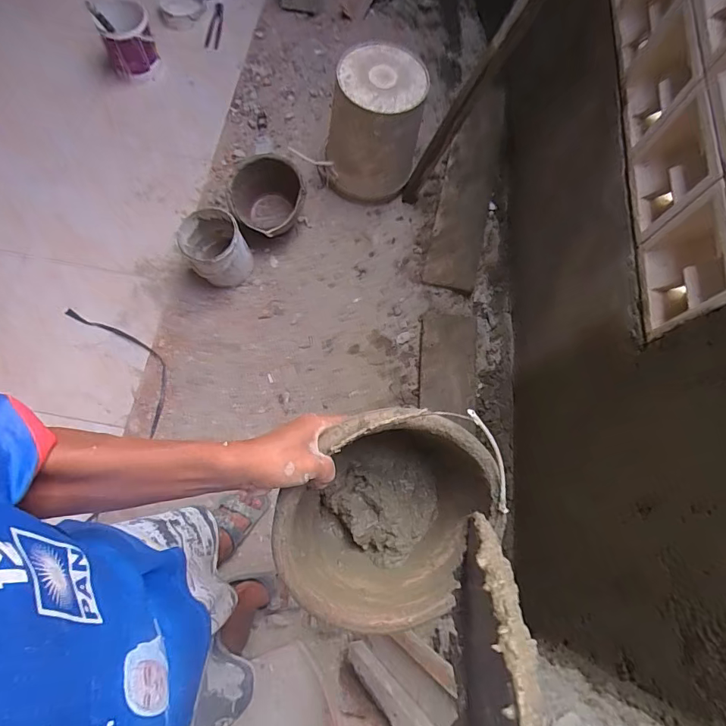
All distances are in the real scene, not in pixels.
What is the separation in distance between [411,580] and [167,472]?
0.319 metres

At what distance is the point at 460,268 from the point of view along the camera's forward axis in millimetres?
1492

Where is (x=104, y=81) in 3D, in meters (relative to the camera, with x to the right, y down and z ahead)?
(-0.926, -1.003, 1.603)

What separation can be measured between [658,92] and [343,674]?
1.503 m

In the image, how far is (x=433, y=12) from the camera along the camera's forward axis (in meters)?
1.631

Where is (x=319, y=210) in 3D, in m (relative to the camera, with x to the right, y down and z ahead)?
(-0.150, -0.517, 1.531)

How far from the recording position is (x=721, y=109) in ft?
2.359

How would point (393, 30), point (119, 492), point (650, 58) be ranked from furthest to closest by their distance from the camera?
point (393, 30) > point (650, 58) > point (119, 492)

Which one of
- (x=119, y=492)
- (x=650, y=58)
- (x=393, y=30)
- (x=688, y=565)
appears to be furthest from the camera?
(x=393, y=30)

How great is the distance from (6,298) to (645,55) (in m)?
1.756

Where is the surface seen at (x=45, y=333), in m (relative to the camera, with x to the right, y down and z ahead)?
(-0.961, -0.087, 1.328)

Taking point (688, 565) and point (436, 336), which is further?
point (436, 336)

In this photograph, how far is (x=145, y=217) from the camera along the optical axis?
1.543m

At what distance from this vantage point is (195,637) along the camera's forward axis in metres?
0.494

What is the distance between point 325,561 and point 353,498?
3.26 inches

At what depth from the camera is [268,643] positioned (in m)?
1.168

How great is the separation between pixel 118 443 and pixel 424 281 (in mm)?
1189

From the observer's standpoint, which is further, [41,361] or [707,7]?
[41,361]

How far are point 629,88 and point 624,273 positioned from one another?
15.70 inches

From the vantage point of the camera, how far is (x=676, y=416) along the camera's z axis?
73.8cm

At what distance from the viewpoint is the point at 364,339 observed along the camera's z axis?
4.614ft

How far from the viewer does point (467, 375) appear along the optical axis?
1.379 m

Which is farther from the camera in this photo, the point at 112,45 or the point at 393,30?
the point at 393,30
